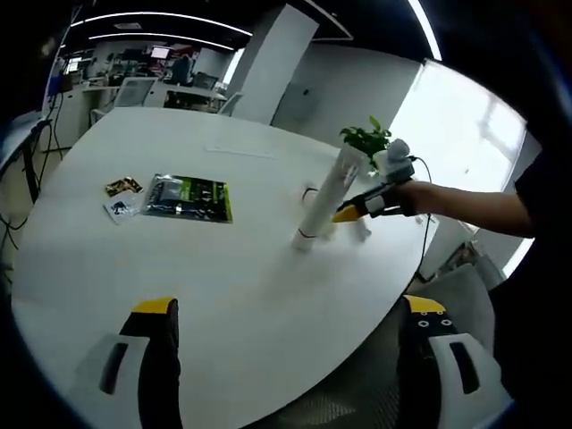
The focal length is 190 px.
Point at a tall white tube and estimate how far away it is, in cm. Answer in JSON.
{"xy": [342, 174], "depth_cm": 24.7}
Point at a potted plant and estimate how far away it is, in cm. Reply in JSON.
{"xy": [372, 142], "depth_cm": 95.7}
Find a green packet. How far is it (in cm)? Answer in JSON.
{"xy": [195, 198], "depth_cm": 31.0}
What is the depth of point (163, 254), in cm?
20.2
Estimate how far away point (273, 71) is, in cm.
240.2
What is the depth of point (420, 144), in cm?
196.6
